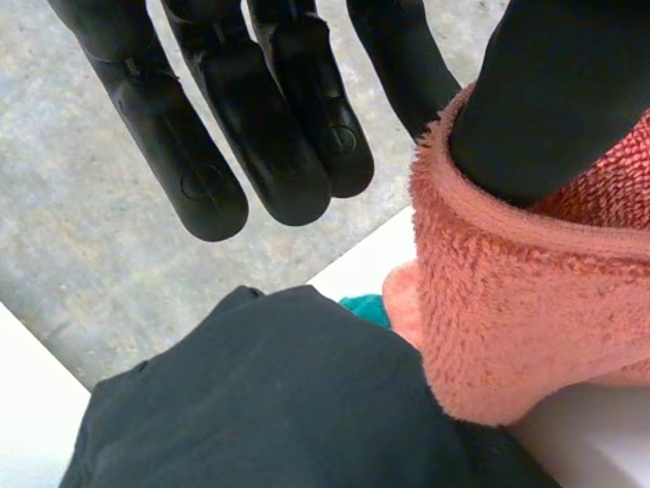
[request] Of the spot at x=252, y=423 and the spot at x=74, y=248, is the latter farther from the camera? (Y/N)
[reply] Y.
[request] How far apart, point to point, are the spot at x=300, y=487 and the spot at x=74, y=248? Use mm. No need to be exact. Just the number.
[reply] 510
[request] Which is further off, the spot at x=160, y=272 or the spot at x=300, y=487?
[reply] spot at x=160, y=272
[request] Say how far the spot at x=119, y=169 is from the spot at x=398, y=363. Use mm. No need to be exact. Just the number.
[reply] 482
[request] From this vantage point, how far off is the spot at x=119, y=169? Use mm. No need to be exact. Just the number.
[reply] 630
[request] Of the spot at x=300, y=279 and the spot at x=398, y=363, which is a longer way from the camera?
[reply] spot at x=300, y=279
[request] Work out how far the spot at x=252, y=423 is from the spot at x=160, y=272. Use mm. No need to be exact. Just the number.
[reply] 428
